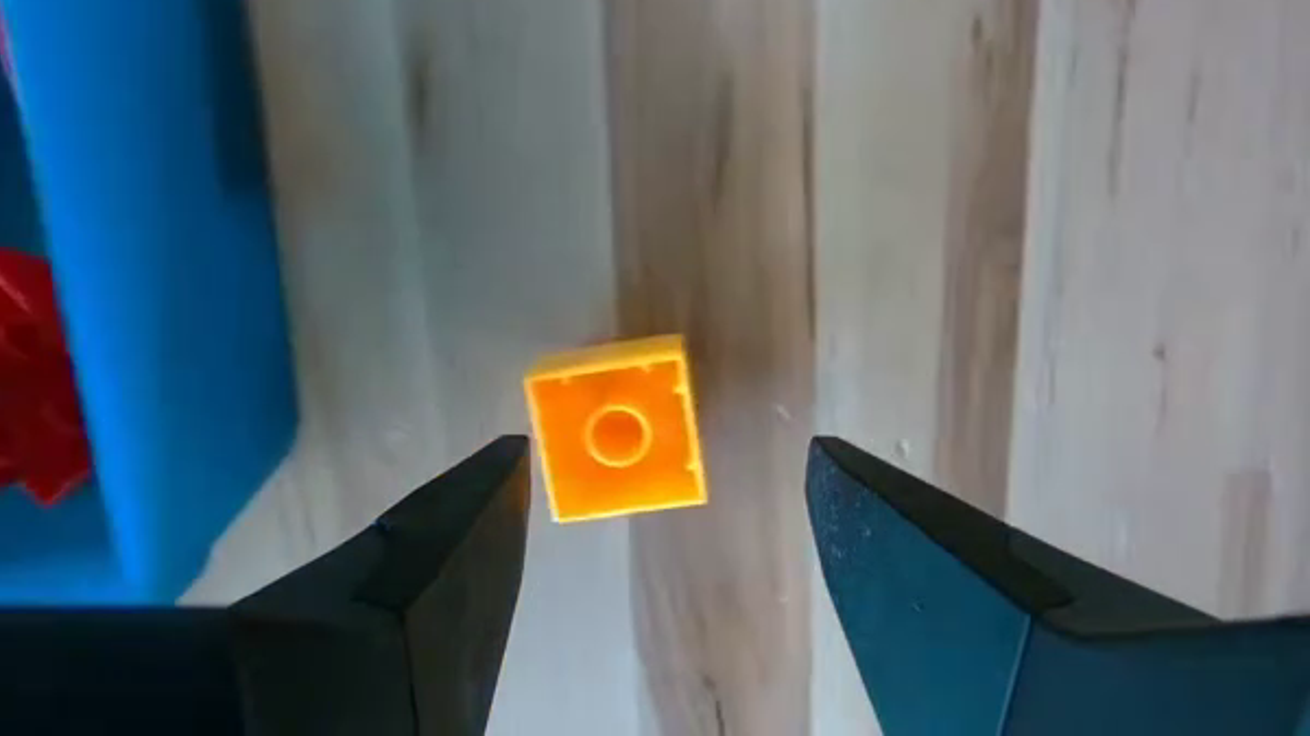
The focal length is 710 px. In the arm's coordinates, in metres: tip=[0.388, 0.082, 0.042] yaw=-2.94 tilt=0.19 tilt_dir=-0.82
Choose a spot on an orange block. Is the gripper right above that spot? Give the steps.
Orange block: pixel (608, 394)
Going straight down, the gripper lands at: (684, 412)
Offset right in the image ≈ -0.016 m
Offset up in the image ≈ 0.003 m
Image right, in the arm's axes = (cos(yaw), sin(yaw)) = (cos(-2.94), sin(-2.94)) = (-0.980, -0.200)
Image up, in the arm's axes = (-sin(yaw), cos(yaw)) = (0.200, -0.980)
Move = offset right * image right + offset up * image up = -0.016 * (-0.980, -0.200) + 0.003 * (0.200, -0.980) = (0.016, 0.000) m
Target = tip + move = (0.388, 0.082) + (0.016, 0.000) = (0.404, 0.082) m
Distance to move = sqrt(0.016^2 + 0.000^2) = 0.016 m
Lined up (within 0.02 m)? 0.016 < 0.02, so yes
